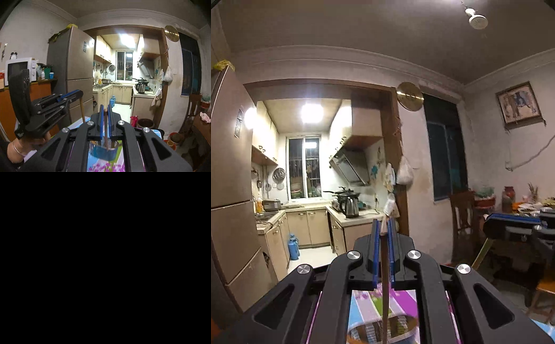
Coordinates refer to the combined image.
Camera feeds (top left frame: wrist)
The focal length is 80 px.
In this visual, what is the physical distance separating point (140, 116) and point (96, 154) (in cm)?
154.6

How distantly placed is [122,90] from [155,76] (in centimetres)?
148.1

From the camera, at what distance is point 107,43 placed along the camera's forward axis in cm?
266.7

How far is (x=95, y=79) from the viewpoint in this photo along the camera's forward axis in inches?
110.43

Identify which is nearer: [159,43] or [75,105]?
[75,105]

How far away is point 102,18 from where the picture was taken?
4.055 ft

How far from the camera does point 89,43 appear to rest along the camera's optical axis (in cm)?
113.3

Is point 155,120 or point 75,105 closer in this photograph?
point 75,105

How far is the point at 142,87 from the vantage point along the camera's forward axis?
5.392ft

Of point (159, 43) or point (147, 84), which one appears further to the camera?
point (147, 84)

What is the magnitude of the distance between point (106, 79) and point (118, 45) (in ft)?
4.73

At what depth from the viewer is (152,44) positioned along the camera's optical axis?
1306 mm

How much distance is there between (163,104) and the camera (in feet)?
3.84

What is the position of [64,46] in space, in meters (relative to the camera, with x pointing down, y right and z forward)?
(-0.510, -0.522, 0.830)

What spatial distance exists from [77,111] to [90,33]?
1589 mm

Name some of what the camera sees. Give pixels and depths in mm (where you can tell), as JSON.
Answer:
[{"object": "table cloth", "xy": [105, 168]}, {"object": "round metal cup", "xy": [104, 152], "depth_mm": 306}, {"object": "tall brown fridge", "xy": [74, 71], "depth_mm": 933}, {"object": "steel kettle", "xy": [140, 86], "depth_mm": 1657}]

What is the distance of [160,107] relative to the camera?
127.1 centimetres

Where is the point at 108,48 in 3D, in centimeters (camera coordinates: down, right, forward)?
(-154.1, 11.7, 290.3)
